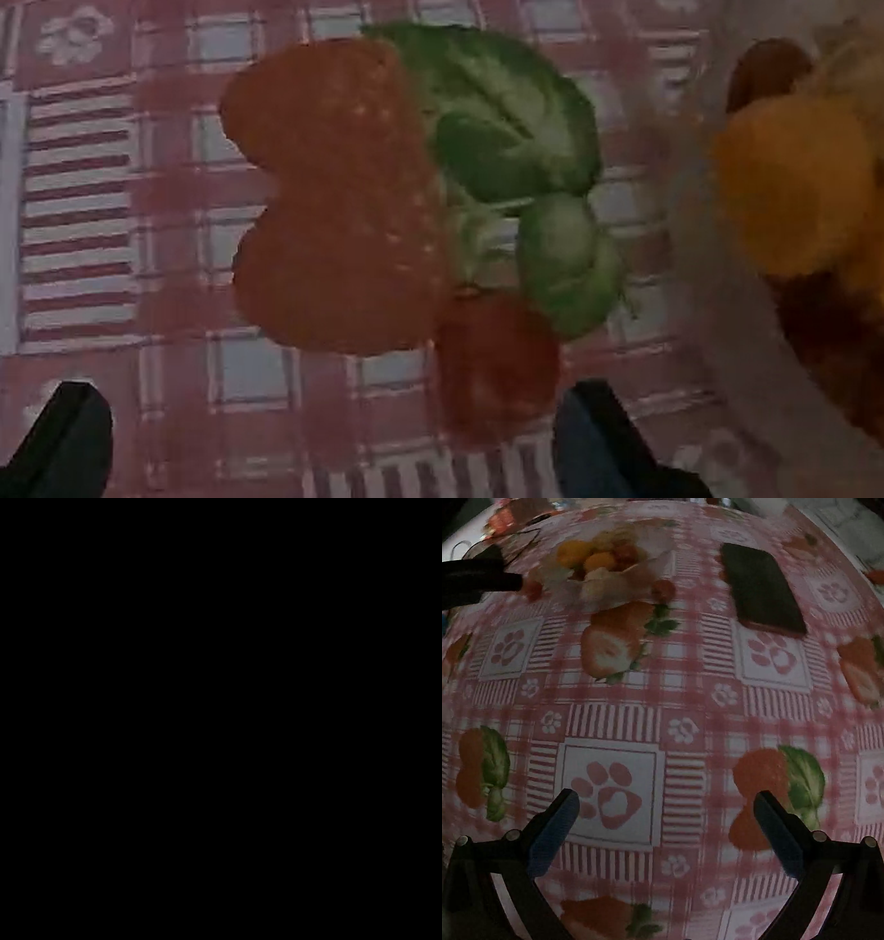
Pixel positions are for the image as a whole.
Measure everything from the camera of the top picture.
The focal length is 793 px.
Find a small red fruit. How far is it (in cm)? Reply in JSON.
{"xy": [498, 351], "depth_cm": 14.0}
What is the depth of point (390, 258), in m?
0.159
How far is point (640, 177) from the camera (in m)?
0.167
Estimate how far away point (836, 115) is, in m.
0.116
